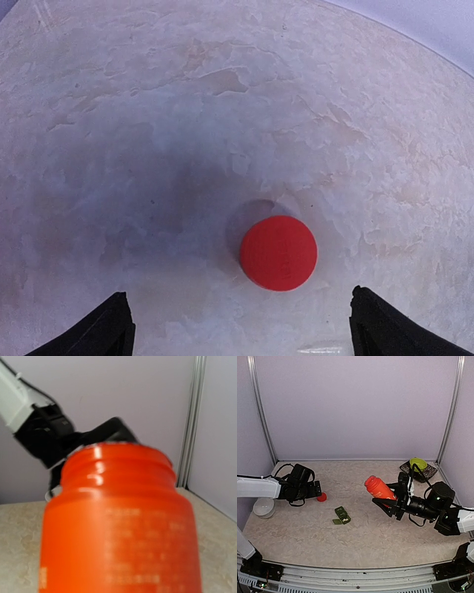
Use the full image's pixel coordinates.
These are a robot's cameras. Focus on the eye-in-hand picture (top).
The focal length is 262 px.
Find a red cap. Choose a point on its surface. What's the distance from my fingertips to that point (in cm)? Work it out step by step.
Where the fingertips would meet: at (241, 307), depth ≈ 9.4 cm
Red cap: at (279, 252), depth ≈ 16.5 cm
Forward = object depth − fingertip depth = 16.5 − 9.4 = 7.1 cm
Right of the fingertips ≈ 2.5 cm
Down from the fingertips ≈ -0.2 cm
Straight-line distance = √(forward² + right² + down²) = √(7.1² + 2.5² + (-0.2)²) = 7.5 cm
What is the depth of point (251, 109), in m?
0.217
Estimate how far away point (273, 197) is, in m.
0.196
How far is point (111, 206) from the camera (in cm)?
17.3
